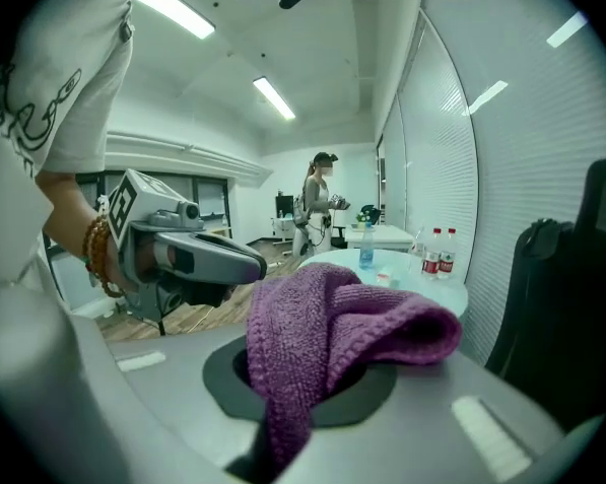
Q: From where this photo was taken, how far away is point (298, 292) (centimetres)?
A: 7.8
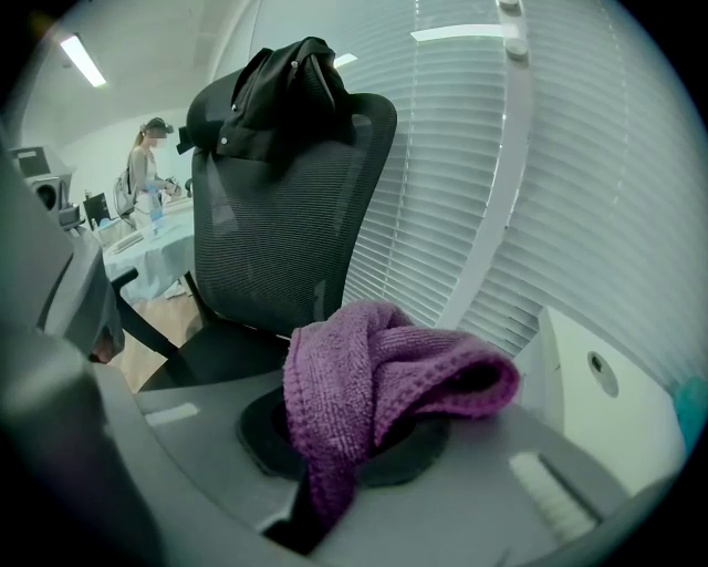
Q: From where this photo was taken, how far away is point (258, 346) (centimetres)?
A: 40.4
